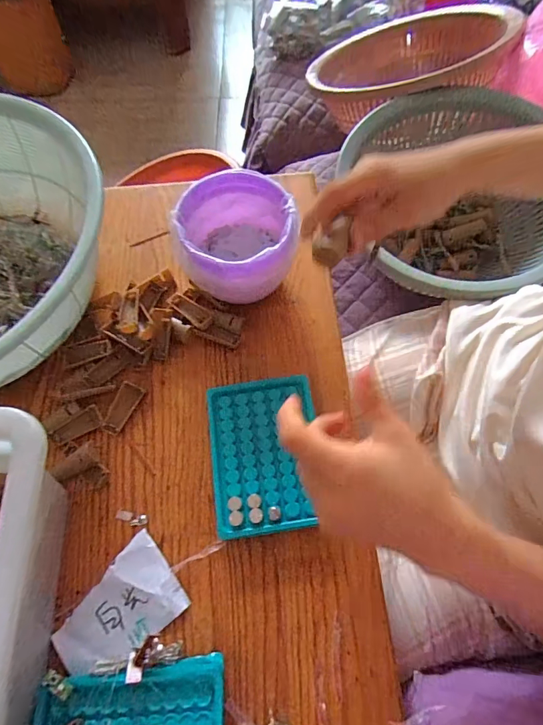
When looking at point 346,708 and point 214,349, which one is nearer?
point 346,708

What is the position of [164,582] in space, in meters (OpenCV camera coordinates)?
(-0.086, 0.178, 0.326)

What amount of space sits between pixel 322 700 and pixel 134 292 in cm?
38.9

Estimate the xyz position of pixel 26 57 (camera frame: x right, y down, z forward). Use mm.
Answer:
(-776, -963, 1352)

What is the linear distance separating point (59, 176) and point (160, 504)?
35.3 cm

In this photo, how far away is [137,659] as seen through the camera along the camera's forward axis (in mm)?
288

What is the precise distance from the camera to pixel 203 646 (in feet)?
1.02

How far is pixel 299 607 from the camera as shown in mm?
323

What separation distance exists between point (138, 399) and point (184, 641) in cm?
20.8

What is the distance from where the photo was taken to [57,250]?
45.0cm

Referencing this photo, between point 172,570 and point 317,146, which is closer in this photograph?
point 172,570

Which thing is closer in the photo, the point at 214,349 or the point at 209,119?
the point at 214,349

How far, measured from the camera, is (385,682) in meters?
0.29

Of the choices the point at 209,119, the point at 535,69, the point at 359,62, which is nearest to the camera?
the point at 535,69

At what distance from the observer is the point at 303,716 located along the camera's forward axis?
28.9cm

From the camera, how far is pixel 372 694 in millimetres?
292

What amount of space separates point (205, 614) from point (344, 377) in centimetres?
23.9

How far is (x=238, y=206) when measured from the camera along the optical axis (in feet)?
1.39

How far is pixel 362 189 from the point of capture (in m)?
0.30

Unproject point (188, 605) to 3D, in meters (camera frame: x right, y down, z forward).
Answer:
(-0.066, 0.195, 0.322)

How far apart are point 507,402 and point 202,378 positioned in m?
0.28

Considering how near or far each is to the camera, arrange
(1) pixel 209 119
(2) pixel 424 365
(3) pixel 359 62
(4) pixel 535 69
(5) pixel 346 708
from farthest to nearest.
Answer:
(1) pixel 209 119 > (3) pixel 359 62 > (4) pixel 535 69 > (2) pixel 424 365 > (5) pixel 346 708

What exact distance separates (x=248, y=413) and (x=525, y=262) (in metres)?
0.41
